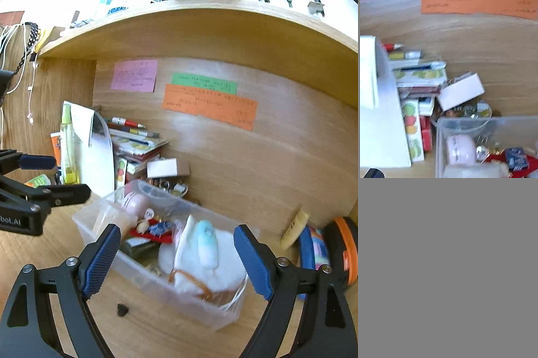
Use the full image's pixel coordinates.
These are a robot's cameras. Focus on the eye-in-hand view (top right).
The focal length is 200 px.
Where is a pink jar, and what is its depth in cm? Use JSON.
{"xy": [461, 148], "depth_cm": 25.9}
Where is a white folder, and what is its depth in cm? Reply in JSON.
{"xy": [361, 113], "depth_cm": 24.4}
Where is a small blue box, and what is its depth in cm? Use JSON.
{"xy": [517, 158], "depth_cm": 26.0}
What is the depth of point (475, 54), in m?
0.352
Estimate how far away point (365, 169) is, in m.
0.292
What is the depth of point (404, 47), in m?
0.300
